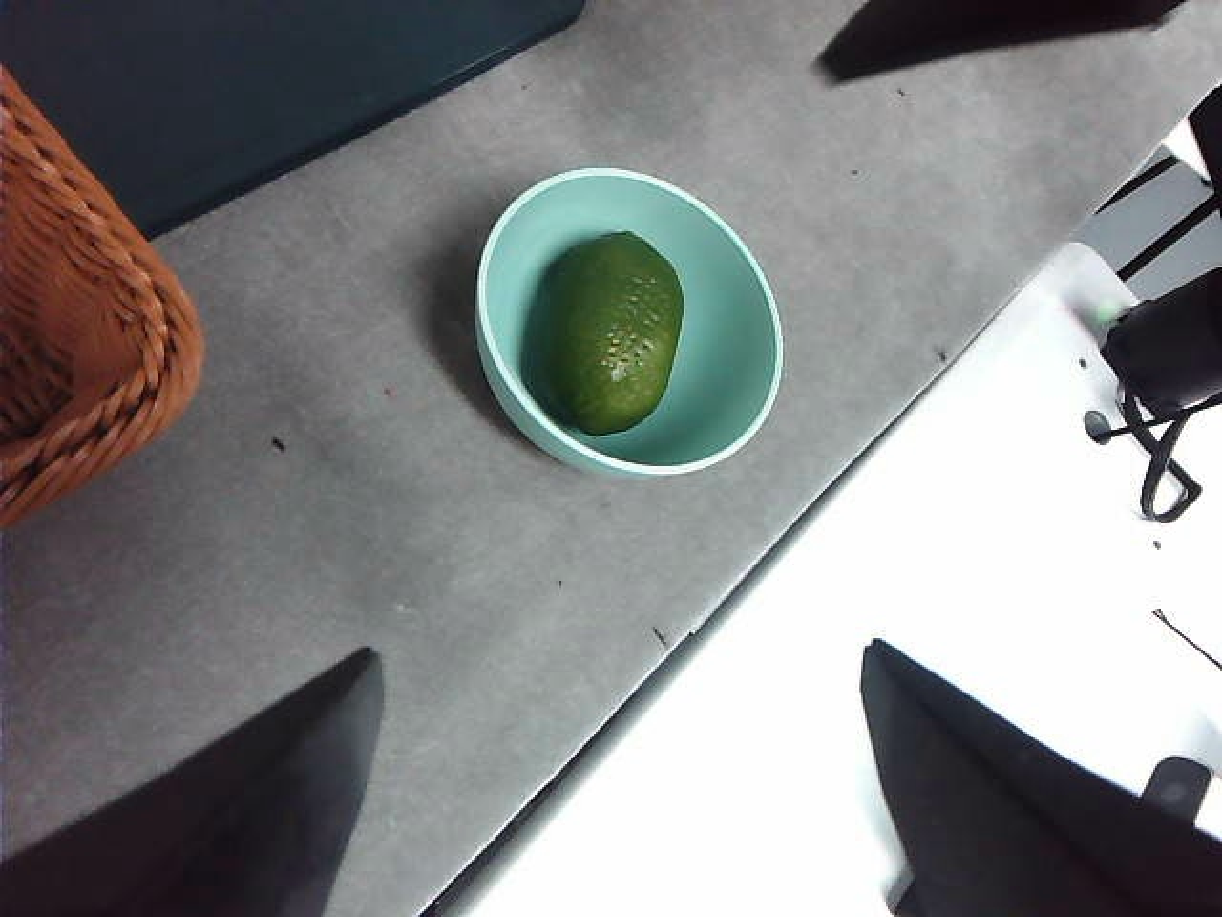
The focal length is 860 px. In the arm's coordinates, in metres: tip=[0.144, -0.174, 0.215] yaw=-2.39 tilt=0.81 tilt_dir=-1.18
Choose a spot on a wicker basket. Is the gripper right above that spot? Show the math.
Wicker basket: pixel (100, 325)
Spot straight below the gripper: (429, 753)
Error right in the picture ≈ -0.111 m
Error up in the picture ≈ 0.112 m
Picture right, in the arm's axes = (cos(yaw), sin(yaw)) = (cos(-2.39), sin(-2.39)) = (-0.731, -0.683)
Picture up, in the arm's axes = (-sin(yaw), cos(yaw)) = (0.683, -0.731)
Move = error right × picture right + error up × picture up = -0.111 × (-0.731, -0.683) + 0.112 × (0.683, -0.731) = (0.158, -0.006) m
New position = tip + move = (0.144, -0.174) + (0.158, -0.006) = (0.302, -0.180) m
Length of the move = √(0.158² + (-0.006)²) = 0.158 m
Lined up (within 0.02 m)? 0.158 ≥ 0.02, so no
